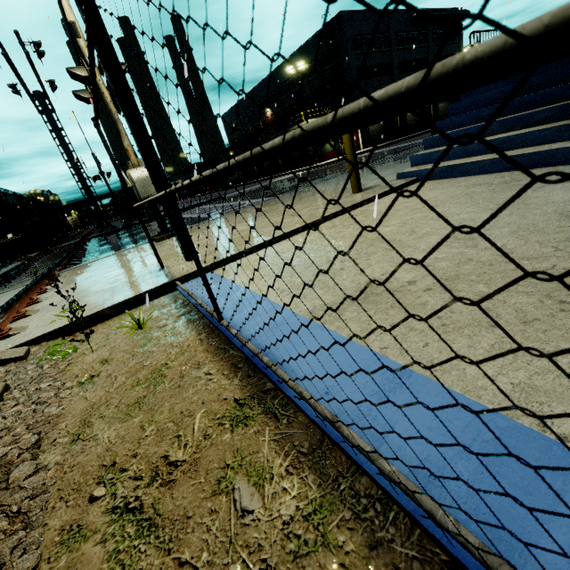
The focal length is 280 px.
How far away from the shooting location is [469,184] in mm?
4336

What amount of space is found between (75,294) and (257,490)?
4553 millimetres

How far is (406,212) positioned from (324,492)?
12.1ft

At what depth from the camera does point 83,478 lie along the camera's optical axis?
1329 mm

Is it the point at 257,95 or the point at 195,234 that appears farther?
the point at 257,95

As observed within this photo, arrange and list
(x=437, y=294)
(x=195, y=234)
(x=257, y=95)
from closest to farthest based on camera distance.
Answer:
1. (x=437, y=294)
2. (x=195, y=234)
3. (x=257, y=95)

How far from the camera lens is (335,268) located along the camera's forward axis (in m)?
2.73

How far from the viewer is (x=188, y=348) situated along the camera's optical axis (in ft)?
7.14

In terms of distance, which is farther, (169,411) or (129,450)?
(169,411)

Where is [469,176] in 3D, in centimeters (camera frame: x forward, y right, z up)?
(486, 315, 185)

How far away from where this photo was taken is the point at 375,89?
37531mm

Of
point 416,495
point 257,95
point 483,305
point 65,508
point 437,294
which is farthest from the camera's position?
point 257,95

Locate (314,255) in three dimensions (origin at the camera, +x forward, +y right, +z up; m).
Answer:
(3.27, 0.34, 0.34)

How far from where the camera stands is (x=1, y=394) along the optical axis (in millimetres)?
2117

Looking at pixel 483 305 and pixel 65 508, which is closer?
pixel 65 508

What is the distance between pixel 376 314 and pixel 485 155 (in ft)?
16.1

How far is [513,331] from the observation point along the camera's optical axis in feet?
4.52

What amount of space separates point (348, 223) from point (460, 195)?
5.04 ft

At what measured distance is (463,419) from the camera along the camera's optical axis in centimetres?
105

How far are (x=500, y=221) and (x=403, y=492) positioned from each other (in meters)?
2.77

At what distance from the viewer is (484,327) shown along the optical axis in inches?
57.4

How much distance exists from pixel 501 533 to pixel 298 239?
144 inches

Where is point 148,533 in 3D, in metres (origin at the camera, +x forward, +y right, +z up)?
(1.03, -0.49, -0.90)
